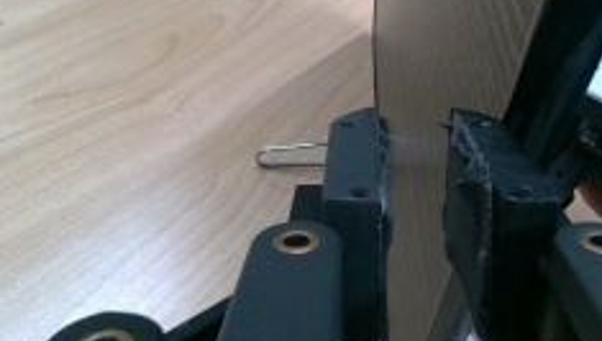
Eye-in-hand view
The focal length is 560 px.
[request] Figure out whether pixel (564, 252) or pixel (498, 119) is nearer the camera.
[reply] pixel (564, 252)
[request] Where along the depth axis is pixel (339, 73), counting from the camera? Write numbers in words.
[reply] thirty-eight centimetres
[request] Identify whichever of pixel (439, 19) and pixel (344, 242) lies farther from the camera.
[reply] pixel (439, 19)
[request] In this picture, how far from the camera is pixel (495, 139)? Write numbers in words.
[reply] nine centimetres
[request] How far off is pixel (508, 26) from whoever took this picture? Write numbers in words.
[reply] nine centimetres
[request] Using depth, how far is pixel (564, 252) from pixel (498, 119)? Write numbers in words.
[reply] four centimetres
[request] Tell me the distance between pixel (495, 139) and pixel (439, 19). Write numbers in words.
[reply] ten centimetres
